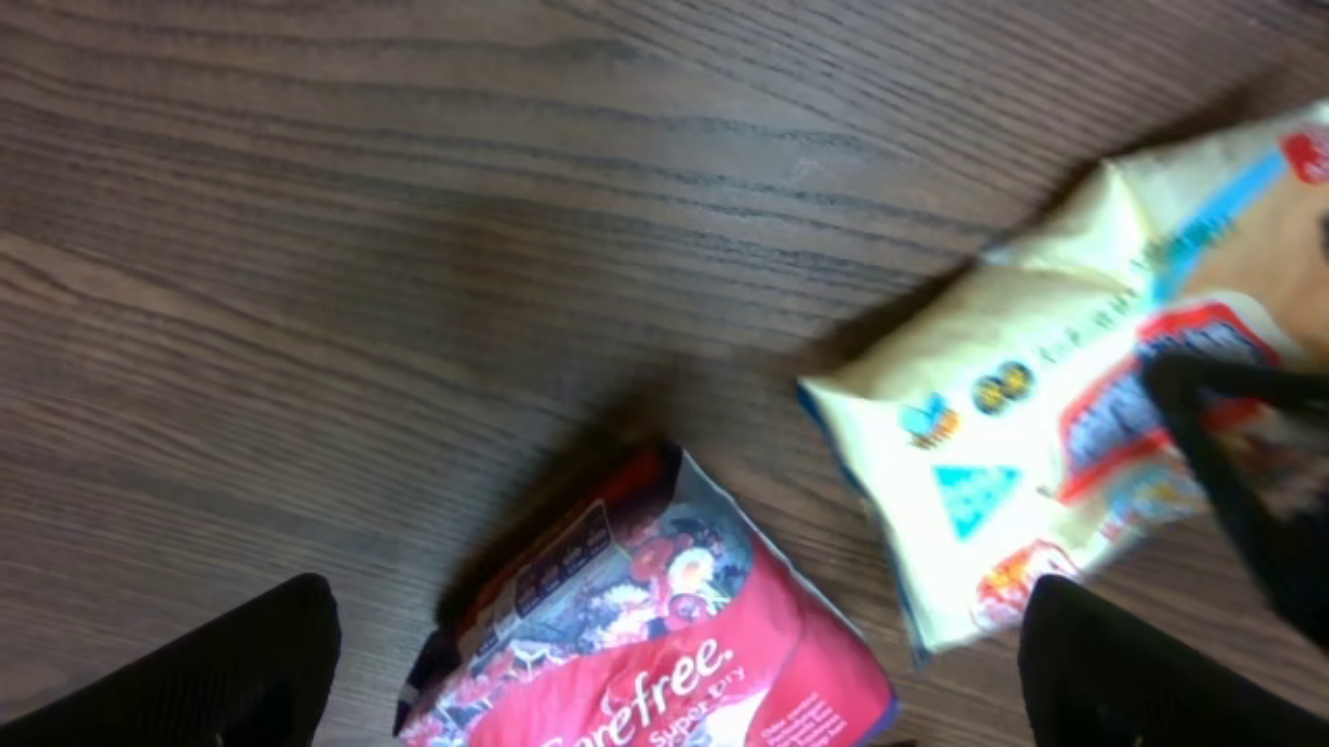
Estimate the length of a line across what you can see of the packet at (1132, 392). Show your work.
Actual size ≈ 11.2 cm
Edges: (1033, 230), (1203, 506)
Apparent size = √((1203 − 1033)² + (506 − 230)²) = 324 px
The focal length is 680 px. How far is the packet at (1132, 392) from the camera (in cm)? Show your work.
Depth = focal length × actual size ÷ apparent size = 680 × 11.2 ÷ 324 = 23.5 cm
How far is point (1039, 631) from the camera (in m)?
0.090
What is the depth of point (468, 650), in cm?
20.8
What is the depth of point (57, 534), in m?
0.239
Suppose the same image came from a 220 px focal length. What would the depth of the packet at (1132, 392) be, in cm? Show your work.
Depth = focal length × actual size ÷ apparent size = 220 × 11.2 ÷ 324 = 7.6 cm
